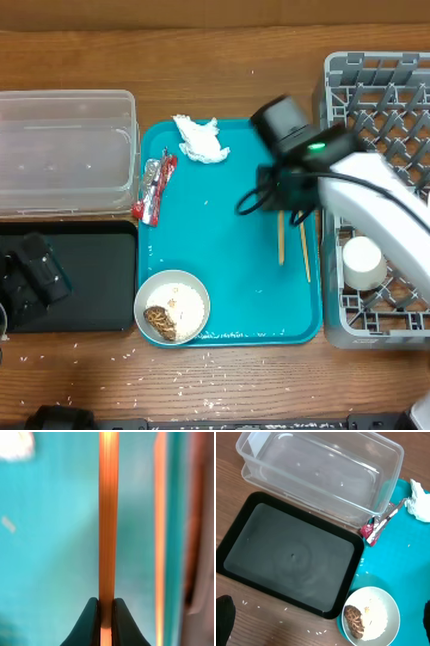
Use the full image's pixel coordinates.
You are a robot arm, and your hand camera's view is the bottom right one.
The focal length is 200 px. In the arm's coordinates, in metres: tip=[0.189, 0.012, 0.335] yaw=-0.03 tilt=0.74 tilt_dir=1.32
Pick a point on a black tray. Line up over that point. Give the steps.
Black tray: pixel (293, 557)
Spot straight below the gripper: (297, 593)
Gap right in the picture ≈ -0.012 m
Gap up in the picture ≈ 0.074 m
Picture right, in the arm's axes = (cos(yaw), sin(yaw)) = (cos(-0.03), sin(-0.03)) = (1.000, -0.030)
Picture up, in the arm's axes = (-sin(yaw), cos(yaw)) = (0.030, 1.000)
Move = gap right × picture right + gap up × picture up = -0.012 × (1.000, -0.030) + 0.074 × (0.030, 1.000) = (-0.010, 0.074) m
Goal = tip + move = (0.189, 0.012) + (-0.010, 0.074) = (0.179, 0.086) m
Length of the move = √((-0.010)² + 0.074²) = 0.075 m
Lined up before moving (within 0.02 m)? 0.075 ≥ 0.02, so no
